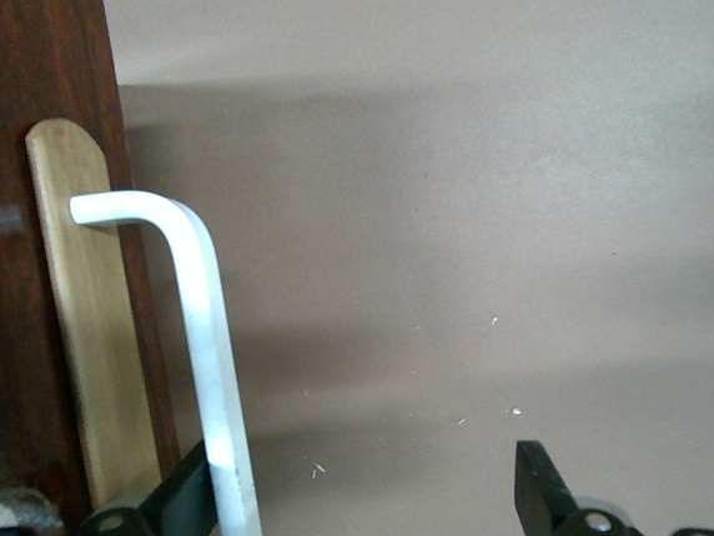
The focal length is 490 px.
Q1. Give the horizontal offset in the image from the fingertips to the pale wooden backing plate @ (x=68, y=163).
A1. 8.3 cm to the left or so.

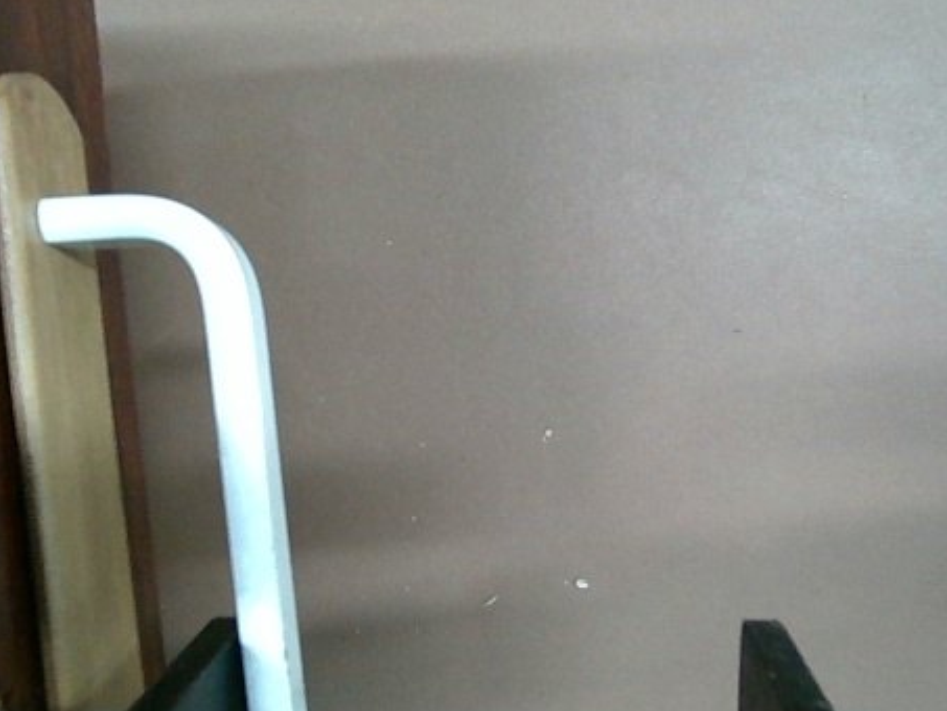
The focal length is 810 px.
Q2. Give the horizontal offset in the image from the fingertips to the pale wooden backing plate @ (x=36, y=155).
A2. 8.0 cm to the left or so.

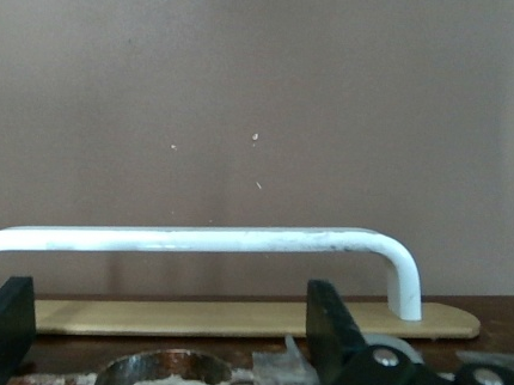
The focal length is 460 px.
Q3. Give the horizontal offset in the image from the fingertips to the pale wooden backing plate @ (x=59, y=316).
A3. 4.0 cm to the left or so.

